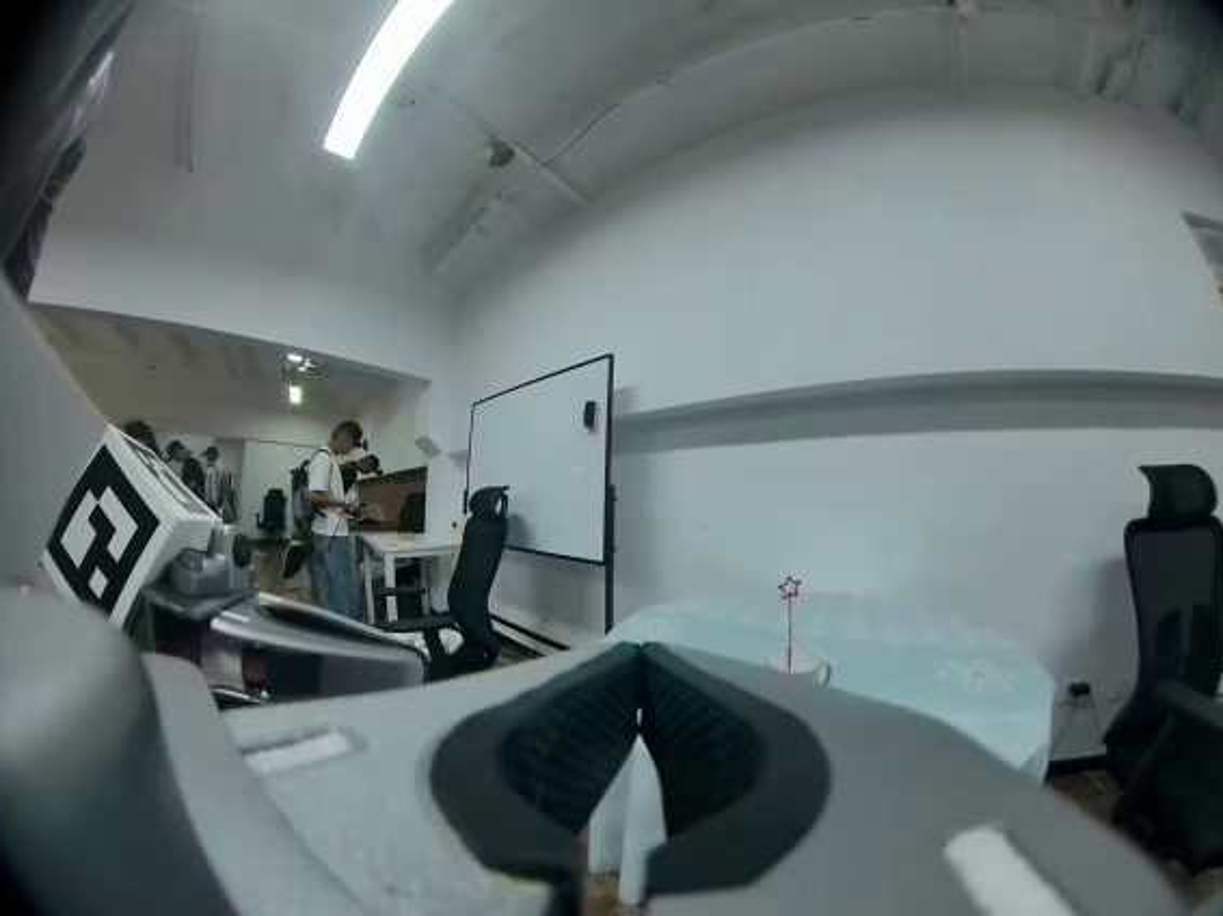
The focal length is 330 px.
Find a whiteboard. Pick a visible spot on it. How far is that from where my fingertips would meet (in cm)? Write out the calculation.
Where the fingertips would meet: pixel (622, 636), depth ~ 10.7 cm
Whiteboard: pixel (532, 443), depth ~ 160.4 cm
Forward = object depth - fingertip depth = 160.4 - 10.7 = 149.7 cm
Right of the fingertips ~ -55.1 cm
Down from the fingertips ~ -25.2 cm
Total distance = sqrt(forward**2 + right**2 + down**2) = sqrt(149.7**2 + (-55.1)**2 + (-25.2)**2) = 161.5 cm
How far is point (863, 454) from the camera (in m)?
1.047
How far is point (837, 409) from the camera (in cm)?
110.8
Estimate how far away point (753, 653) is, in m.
0.653
